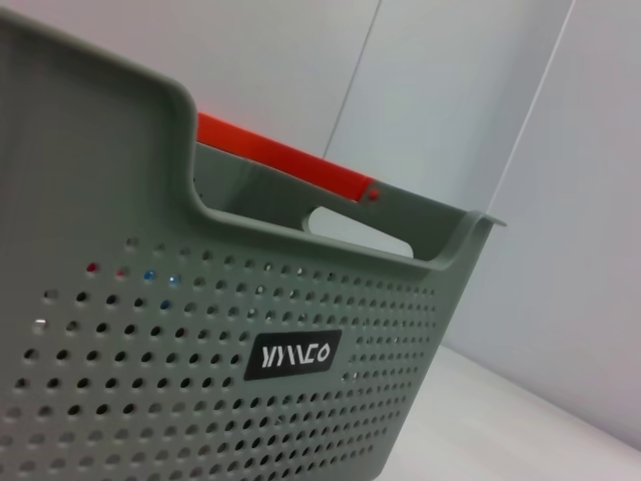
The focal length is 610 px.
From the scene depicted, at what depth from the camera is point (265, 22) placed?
51.2cm

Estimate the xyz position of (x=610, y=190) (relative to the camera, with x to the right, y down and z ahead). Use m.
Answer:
(0.398, -0.072, 0.826)

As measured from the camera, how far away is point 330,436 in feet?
1.061

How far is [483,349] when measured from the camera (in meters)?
0.907

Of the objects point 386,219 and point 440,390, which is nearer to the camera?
point 386,219

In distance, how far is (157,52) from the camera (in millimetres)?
452

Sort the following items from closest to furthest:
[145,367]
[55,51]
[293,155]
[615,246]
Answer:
[55,51] < [145,367] < [293,155] < [615,246]

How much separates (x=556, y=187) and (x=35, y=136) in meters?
0.816

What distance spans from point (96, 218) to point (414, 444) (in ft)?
1.297

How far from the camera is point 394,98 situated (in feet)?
2.190

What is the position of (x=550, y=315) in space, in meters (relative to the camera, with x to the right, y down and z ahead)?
(0.330, 0.099, 0.857)

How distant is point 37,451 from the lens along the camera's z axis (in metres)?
0.205

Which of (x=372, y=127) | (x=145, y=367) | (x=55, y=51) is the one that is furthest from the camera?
(x=372, y=127)

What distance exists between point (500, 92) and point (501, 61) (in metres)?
0.043

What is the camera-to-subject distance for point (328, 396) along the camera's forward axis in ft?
1.019

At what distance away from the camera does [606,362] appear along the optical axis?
81.2 cm

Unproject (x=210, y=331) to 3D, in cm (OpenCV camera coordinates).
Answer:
(-4.0, 3.4, 23.6)

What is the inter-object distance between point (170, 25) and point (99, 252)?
1.015 feet

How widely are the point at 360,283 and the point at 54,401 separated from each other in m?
0.144

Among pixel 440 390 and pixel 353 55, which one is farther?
pixel 440 390

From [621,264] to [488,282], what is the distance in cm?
17.9

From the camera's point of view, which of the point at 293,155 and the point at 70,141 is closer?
the point at 70,141

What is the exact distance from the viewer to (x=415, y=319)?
0.350 metres
